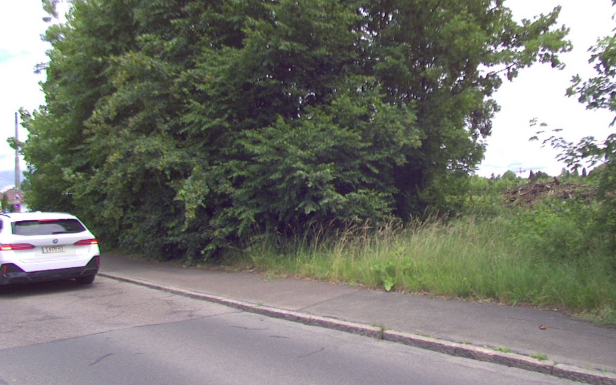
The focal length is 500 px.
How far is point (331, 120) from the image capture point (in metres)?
10.6

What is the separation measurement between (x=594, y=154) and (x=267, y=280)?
6.17 metres

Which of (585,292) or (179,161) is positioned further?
(179,161)

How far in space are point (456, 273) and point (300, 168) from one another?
13.7ft

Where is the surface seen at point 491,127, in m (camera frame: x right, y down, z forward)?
(7.46, -2.57, 19.75)

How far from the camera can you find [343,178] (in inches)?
432

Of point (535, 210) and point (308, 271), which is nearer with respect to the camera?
point (308, 271)

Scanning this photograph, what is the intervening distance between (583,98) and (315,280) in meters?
5.50

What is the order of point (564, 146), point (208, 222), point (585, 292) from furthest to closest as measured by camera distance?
point (208, 222) > point (564, 146) > point (585, 292)

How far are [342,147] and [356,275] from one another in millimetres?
3137

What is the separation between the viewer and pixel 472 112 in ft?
61.9

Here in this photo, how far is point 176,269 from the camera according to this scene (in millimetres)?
12103

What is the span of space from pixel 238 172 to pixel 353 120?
2.82 m

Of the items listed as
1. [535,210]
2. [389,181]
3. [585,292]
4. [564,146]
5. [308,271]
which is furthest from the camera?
[535,210]

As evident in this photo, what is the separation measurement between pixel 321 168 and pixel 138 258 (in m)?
7.00

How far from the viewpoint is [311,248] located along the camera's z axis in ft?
38.9

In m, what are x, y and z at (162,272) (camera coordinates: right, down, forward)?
(-3.29, 1.77, 11.74)

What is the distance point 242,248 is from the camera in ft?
40.8

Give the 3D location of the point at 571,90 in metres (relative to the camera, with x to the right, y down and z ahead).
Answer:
(3.99, -1.51, 7.26)

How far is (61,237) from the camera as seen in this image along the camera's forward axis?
30.0 feet

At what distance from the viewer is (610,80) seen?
7.44 meters

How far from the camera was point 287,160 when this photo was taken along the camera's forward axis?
10.4m

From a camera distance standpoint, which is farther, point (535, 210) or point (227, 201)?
point (535, 210)
